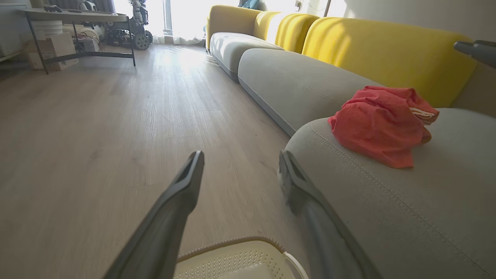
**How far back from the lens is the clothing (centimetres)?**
41.0 cm

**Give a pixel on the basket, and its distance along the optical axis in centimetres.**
column 232, row 259, 42.6 cm

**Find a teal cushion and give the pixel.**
Not found

